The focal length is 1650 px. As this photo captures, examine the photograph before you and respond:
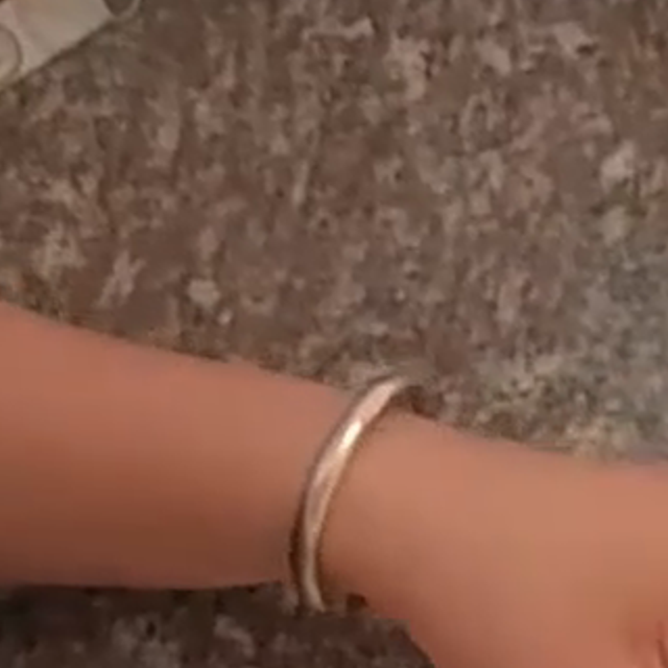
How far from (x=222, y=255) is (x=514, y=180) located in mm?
87

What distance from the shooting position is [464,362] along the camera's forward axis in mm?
454

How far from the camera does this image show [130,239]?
0.480 m

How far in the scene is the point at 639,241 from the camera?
460 millimetres

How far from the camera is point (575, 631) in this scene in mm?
326

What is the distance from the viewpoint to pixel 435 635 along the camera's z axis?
33.6 centimetres

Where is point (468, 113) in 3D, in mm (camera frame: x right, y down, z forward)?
(40, -65, 484)

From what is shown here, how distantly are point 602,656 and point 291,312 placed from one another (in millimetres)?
169

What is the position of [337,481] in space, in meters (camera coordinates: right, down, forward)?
(0.001, 0.030, 0.343)

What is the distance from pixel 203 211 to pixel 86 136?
4.6 centimetres

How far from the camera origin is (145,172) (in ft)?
1.596

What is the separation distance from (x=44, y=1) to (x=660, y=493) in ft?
0.883

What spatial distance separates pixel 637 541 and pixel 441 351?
0.457ft

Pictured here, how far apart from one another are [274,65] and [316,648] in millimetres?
177

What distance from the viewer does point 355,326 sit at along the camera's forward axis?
1.516 ft

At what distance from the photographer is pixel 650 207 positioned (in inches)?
18.27

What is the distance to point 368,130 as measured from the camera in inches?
19.09

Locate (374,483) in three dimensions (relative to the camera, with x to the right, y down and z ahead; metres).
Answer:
(0.008, 0.030, 0.339)
